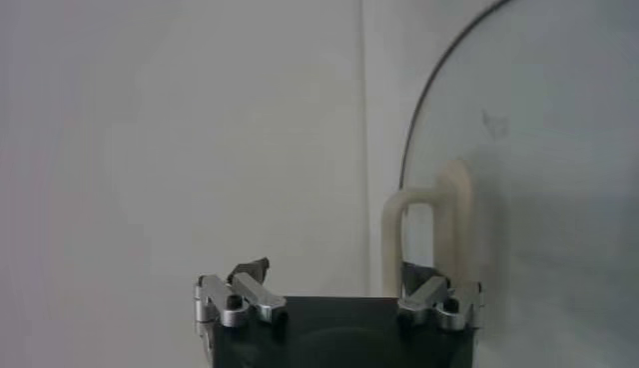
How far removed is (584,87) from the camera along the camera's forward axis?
13.4 cm

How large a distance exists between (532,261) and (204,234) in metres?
0.386

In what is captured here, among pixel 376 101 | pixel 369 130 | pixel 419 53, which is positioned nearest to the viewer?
pixel 419 53

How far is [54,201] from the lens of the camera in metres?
0.423

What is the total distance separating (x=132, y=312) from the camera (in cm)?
43.8

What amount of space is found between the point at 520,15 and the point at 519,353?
0.176 metres

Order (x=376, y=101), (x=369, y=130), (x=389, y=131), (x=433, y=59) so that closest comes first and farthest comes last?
(x=433, y=59)
(x=389, y=131)
(x=376, y=101)
(x=369, y=130)

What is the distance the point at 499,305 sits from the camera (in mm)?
190

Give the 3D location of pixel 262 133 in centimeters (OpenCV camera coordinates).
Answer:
(-8.0, -7.0, 44.7)

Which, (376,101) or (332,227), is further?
(332,227)

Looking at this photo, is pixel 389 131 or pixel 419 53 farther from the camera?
pixel 389 131

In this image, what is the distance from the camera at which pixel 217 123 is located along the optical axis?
0.440m

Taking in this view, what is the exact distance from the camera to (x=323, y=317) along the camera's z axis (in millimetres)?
153

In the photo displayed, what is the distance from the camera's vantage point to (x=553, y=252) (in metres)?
0.153

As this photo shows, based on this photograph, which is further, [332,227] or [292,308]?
[332,227]

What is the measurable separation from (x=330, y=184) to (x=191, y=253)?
21.2cm

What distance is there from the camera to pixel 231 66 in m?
0.440

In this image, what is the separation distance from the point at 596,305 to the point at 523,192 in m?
0.059

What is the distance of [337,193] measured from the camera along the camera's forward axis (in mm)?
460

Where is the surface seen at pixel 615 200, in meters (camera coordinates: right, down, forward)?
(0.113, 0.006, 0.125)

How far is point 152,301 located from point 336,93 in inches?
14.86

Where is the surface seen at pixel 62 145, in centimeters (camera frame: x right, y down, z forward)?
(-33.6, -5.2, 42.2)
